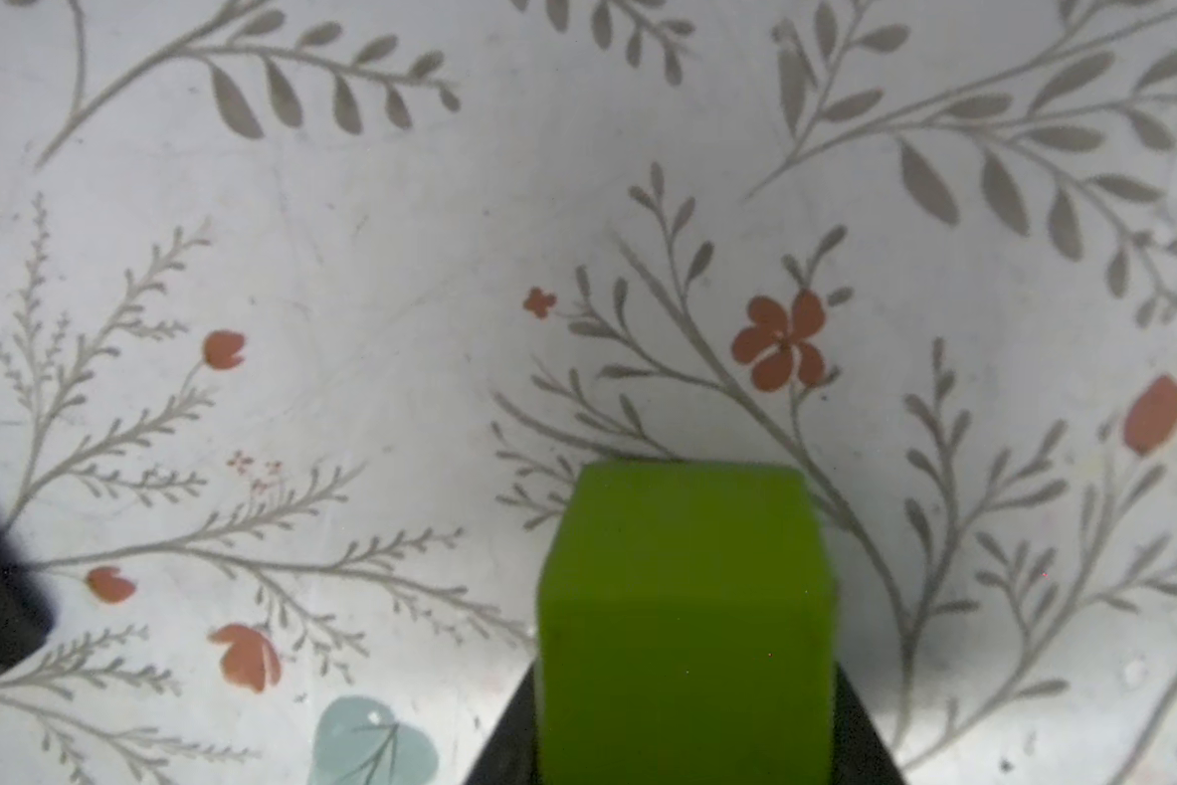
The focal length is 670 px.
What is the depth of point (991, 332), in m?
0.086
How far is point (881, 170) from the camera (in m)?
0.084
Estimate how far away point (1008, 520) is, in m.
0.090
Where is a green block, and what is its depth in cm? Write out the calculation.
Position in the image: (685, 601)
Opposite edges: (537, 689), (834, 689)
Size in pixels = 834 - 537 = 297 px
Actual size ≈ 2.9 cm
Depth = focal length * actual size / size in pixels = 670 * 2.9 / 297 = 6.5 cm
